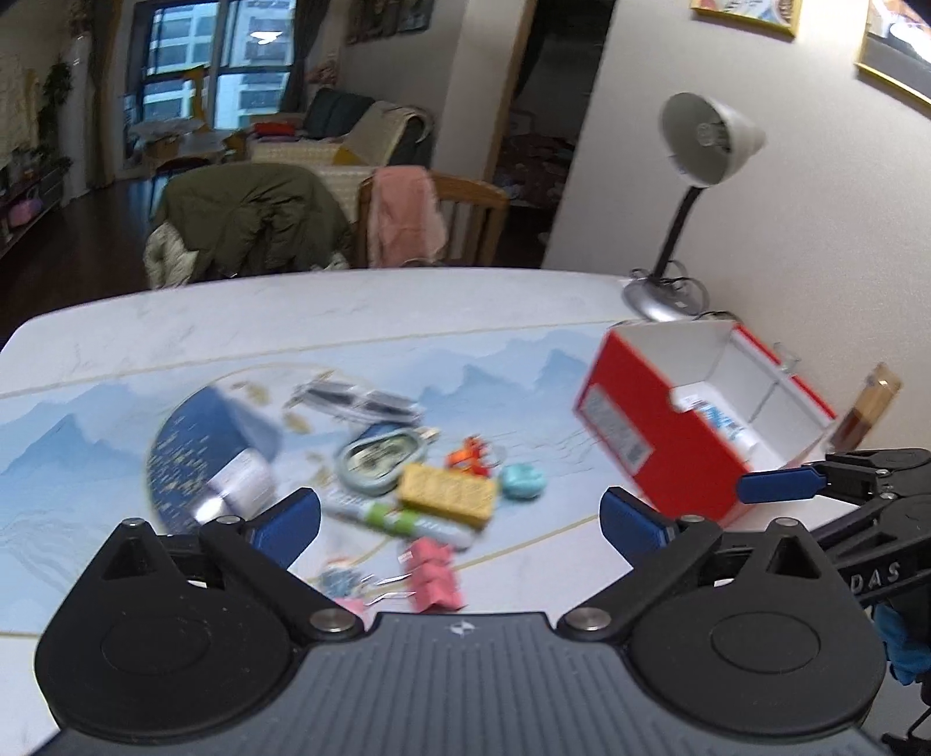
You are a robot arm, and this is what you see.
Prompt: I'm curious how wide the yellow box seen at <464, 497> is. Answer in metres.
Response: About 0.038 meters

Prompt: Can you tell how far the desk lamp seen at <709, 137> is from the camera, in metres?
Response: About 0.482 meters

Prompt: Next: overall length of the yellow box seen at <464, 497>. Answer in metres.
Response: About 0.074 meters

